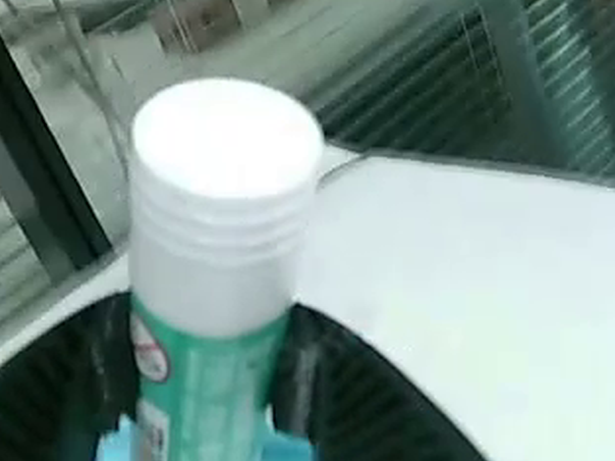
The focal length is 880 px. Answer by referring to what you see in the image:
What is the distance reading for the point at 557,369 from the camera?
410 millimetres

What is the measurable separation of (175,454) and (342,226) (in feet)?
1.43

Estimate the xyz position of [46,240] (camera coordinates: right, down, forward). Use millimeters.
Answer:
(-222, 9, 738)

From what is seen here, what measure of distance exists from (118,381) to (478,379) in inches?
12.59

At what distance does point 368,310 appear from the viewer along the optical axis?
0.48 metres

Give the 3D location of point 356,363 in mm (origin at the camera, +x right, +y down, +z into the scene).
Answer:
(6, 18, 119)

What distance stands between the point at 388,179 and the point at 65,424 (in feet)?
1.65

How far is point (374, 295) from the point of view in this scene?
0.50 m

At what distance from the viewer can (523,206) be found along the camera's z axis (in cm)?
51.9

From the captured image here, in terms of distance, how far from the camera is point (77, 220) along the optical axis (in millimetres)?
738

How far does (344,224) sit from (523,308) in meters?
0.15

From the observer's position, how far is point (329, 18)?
902 millimetres

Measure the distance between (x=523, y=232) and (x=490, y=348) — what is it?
0.300 feet

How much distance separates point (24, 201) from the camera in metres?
0.72

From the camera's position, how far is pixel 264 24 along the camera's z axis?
85.6cm

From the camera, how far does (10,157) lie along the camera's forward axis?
2.285ft

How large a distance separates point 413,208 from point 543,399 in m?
0.18

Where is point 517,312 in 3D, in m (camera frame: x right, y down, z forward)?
(0.103, 0.040, 0.449)
